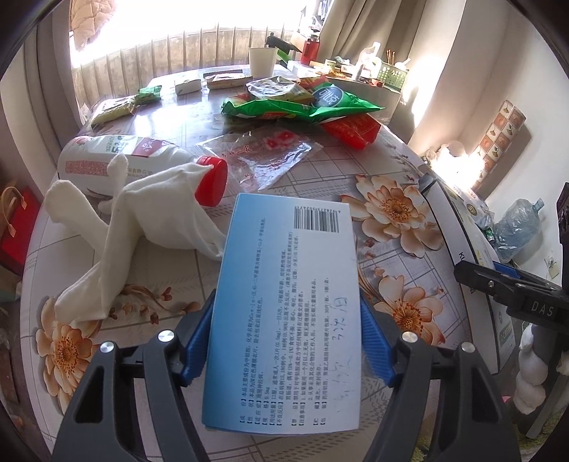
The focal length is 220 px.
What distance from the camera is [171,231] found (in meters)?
0.131

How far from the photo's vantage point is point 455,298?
164 mm

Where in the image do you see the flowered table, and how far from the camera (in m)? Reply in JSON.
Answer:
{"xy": [398, 220], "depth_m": 0.209}

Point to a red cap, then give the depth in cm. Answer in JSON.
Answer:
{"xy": [213, 181], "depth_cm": 16.1}

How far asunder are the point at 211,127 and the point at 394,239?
271mm

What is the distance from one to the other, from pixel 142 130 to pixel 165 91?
0.206 m

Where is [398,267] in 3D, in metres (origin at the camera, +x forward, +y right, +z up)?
(0.177, 0.103, -0.025)

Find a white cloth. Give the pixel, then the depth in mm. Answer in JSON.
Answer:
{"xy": [135, 216], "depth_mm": 120}

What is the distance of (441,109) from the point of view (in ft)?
2.995

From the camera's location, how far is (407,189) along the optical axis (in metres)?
0.240

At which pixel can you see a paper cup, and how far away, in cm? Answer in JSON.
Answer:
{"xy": [261, 62], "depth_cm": 39.1}

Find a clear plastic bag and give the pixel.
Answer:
[270,152]

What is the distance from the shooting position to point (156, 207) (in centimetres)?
11.7

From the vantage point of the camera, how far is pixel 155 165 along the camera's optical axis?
0.458 feet

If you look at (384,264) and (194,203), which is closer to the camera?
(194,203)

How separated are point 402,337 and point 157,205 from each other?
0.477 feet

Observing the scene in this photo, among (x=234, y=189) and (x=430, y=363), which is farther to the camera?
(x=234, y=189)

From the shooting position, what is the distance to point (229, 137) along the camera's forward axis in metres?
0.251

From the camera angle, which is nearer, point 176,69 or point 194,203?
point 194,203

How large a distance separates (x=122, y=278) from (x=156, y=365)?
0.102m

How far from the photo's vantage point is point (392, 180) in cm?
24.6

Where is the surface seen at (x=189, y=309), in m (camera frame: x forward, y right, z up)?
(0.136, -0.066, -0.048)
